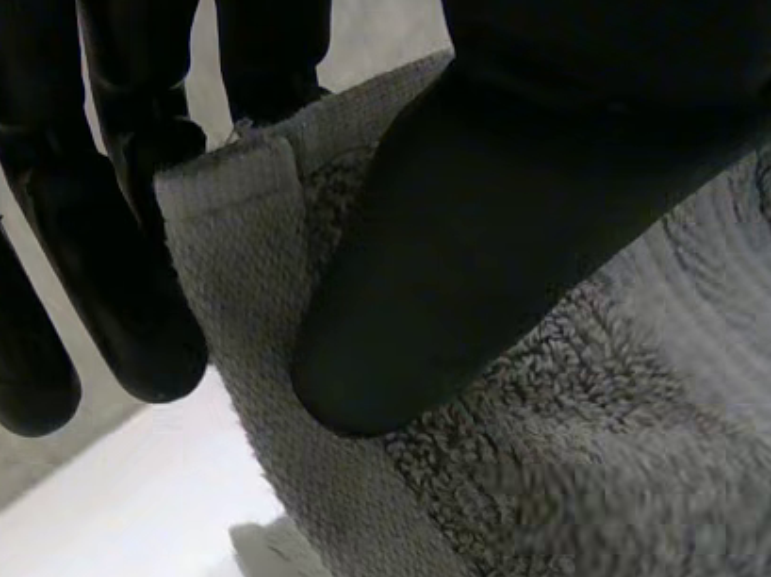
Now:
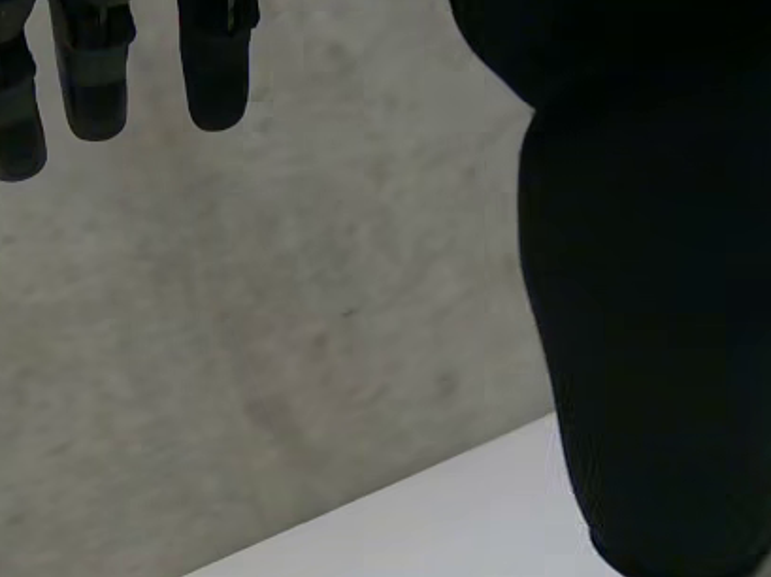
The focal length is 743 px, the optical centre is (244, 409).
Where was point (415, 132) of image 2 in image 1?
out of view
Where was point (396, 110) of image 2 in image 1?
out of view
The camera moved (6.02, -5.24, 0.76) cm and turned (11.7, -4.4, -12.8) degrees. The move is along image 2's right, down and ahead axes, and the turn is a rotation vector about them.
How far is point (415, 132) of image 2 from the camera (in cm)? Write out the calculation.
Match in image 1: out of view, so can't triangulate
Estimated depth ≈ 71.3 cm
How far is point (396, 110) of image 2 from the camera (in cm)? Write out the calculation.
Match in image 1: out of view, so can't triangulate
Estimated depth ≈ 70.7 cm
